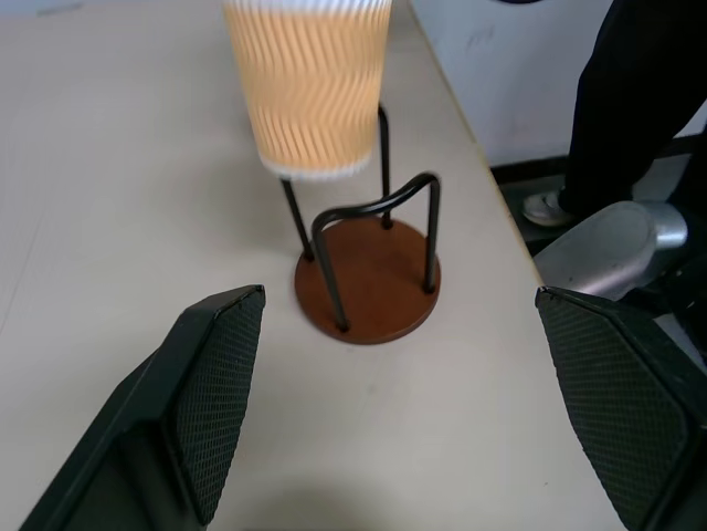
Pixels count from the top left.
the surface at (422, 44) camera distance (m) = 0.47
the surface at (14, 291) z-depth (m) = 0.34
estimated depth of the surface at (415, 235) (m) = 0.32
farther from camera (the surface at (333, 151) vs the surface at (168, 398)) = surface at (333, 151)
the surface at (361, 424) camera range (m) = 0.26
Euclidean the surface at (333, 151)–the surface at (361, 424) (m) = 0.16
